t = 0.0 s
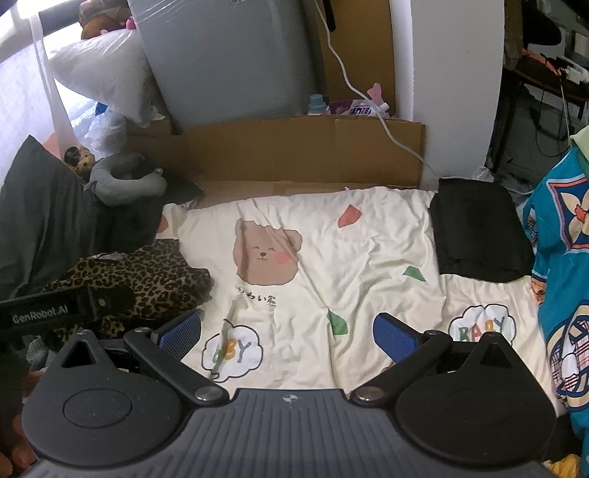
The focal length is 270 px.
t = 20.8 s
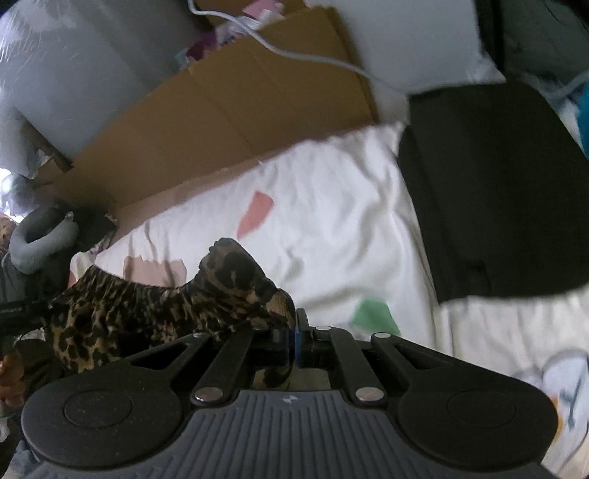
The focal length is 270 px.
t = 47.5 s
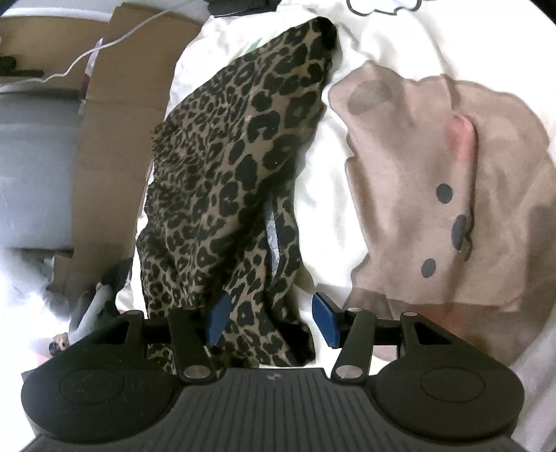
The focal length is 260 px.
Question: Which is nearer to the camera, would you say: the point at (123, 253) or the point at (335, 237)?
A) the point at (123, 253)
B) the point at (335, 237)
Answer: B

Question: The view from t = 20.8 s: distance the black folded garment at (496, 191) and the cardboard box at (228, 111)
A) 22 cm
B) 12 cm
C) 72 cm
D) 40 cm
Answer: D

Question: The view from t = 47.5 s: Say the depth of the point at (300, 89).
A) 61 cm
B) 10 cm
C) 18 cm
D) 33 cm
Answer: C

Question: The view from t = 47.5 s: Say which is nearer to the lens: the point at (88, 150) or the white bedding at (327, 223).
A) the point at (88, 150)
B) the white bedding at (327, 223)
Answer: B

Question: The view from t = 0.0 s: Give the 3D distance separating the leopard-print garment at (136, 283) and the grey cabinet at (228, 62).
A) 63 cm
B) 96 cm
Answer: A

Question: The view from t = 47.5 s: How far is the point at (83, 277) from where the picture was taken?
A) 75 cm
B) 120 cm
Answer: A

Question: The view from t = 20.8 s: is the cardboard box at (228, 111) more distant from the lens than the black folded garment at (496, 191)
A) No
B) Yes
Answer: B

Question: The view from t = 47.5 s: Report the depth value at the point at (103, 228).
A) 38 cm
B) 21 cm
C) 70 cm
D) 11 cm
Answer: C

